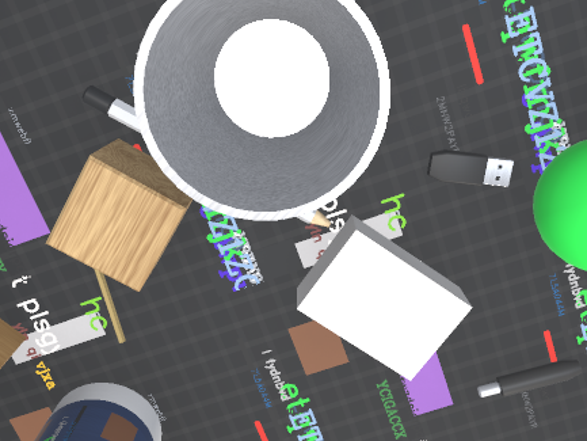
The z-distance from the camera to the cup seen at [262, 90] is 264 mm.
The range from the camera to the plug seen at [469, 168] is 270 mm.
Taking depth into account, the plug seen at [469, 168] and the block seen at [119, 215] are 150 mm apart.
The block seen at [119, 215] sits 242 mm from the camera.
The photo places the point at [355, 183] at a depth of 280 mm.
